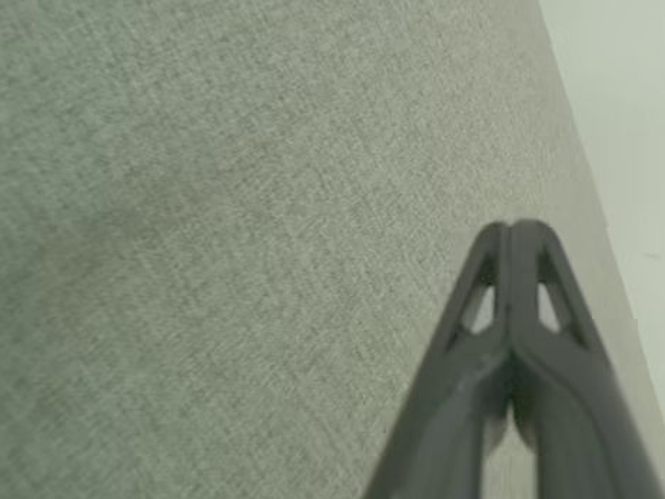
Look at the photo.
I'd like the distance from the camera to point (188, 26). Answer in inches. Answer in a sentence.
Point (188, 26) has a depth from the camera of 6.1 inches.
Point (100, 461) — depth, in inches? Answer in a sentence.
The estimated depth of point (100, 461) from the camera is 5.2 inches.
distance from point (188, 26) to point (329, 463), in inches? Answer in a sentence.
The Euclidean distance from point (188, 26) to point (329, 463) measures 4.2 inches.
